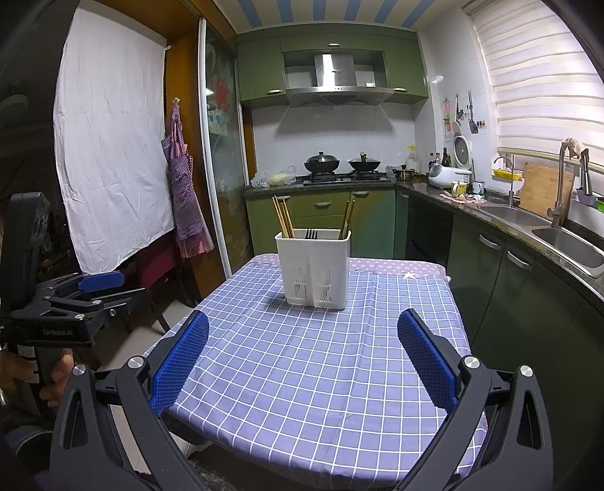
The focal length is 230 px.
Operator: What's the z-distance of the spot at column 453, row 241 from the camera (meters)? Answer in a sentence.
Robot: I'd estimate 0.995 metres.
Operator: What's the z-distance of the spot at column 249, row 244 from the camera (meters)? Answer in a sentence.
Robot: I'd estimate 2.054 metres.
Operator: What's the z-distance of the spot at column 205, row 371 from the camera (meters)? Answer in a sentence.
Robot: I'd estimate 0.336 metres.
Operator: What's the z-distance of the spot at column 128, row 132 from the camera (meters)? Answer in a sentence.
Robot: I'd estimate 0.856 metres.
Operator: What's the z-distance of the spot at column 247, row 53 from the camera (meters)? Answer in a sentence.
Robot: I'd estimate 1.524 metres.
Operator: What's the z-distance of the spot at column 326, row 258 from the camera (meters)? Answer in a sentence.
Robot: I'd estimate 0.439 metres.
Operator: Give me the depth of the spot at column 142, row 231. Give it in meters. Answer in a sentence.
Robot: I'd estimate 1.062 metres.
